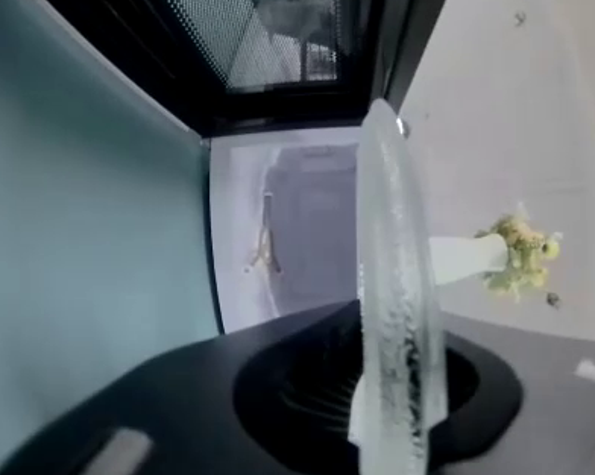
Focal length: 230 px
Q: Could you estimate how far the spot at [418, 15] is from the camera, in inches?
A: 3.2 inches
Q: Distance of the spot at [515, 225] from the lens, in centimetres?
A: 30.9 centimetres
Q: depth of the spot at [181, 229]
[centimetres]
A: 25.5 centimetres
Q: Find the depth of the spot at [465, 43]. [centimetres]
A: 195.7 centimetres
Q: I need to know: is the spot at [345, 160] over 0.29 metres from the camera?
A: yes
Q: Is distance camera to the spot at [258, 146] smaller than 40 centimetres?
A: yes
